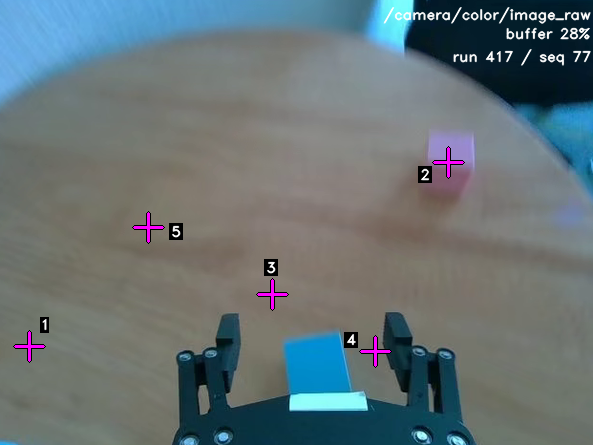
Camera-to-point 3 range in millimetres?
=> 242
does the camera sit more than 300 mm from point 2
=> nope
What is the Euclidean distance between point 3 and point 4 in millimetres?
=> 72
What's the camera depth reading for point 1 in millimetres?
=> 236
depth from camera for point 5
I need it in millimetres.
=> 282
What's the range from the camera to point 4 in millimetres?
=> 216
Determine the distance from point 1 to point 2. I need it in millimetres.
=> 300
